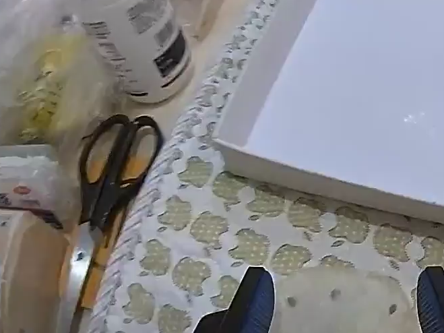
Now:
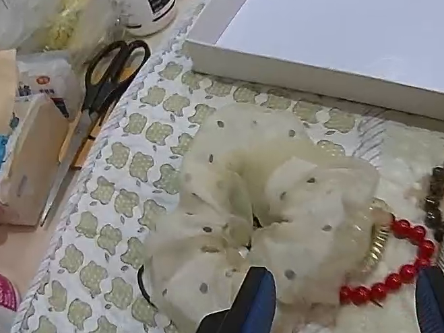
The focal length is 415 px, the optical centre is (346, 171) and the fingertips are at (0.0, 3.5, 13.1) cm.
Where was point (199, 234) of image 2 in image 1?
out of view
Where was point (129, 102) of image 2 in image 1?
[142, 220]
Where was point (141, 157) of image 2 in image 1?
[173, 312]
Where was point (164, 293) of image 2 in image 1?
out of view
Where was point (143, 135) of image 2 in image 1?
[169, 278]
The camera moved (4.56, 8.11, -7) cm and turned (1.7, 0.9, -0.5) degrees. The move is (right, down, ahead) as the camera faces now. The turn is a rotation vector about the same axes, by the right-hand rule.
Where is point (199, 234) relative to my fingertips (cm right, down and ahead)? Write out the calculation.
Same point in image 1: out of view, so can't triangulate
Estimated depth: about 18.8 cm
Right of the camera: about -7.0 cm
Down from the camera: about 3.0 cm
Offset = (right, down, depth) - fingertips = (-7.0, 3.0, 18.8) - (0.0, 3.5, 13.1) = (-7.0, -0.5, 5.7) cm
Is that point where the fingertips would close? no
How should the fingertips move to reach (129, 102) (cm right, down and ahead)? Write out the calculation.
Same point in image 1: (142, 220)
Lens distortion: too large to triangulate
Estimated depth: about 26.9 cm
Right of the camera: about -15.8 cm
Down from the camera: about -5.0 cm
Offset = (right, down, depth) - fingertips = (-15.8, -5.0, 26.9) - (0.0, 3.5, 13.1) = (-15.8, -8.5, 13.8) cm
Is that point where the fingertips would close? no
